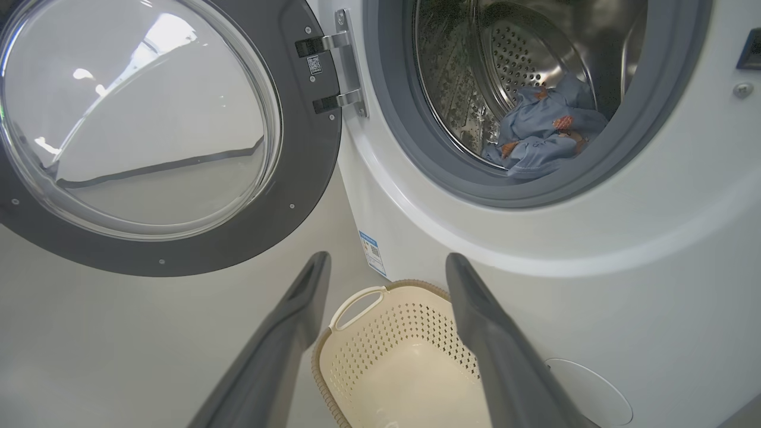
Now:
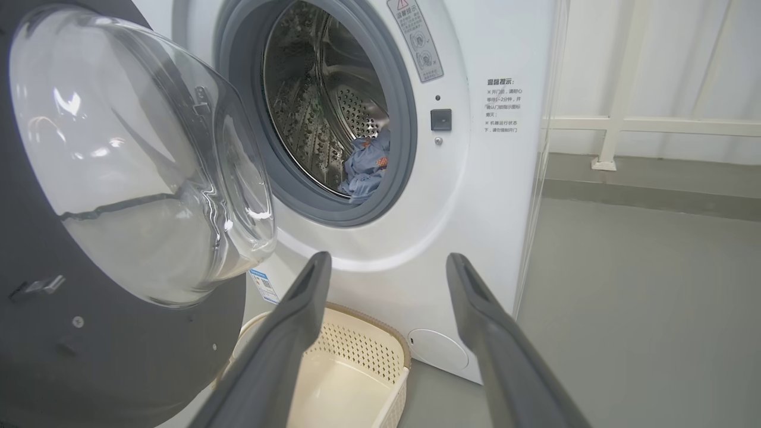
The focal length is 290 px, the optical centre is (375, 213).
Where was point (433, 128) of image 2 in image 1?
[741, 65]
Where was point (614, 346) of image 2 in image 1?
out of view
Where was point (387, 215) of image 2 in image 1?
[577, 201]
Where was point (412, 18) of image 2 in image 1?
out of view
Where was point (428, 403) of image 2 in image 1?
out of view
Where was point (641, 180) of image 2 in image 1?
out of view
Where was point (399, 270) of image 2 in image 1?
[569, 283]
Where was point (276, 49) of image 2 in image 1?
out of view
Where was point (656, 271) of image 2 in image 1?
out of view
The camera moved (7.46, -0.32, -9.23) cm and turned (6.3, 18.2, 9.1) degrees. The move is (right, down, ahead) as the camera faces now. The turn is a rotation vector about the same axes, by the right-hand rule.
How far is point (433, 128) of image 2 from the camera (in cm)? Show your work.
Match in image 1: (741, 65)
Lens distortion: too large to triangulate
Depth by eye ≈ 30.3 cm
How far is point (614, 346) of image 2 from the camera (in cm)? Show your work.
Match in image 1: out of view, so can't triangulate
Depth by eye ≈ 49.4 cm
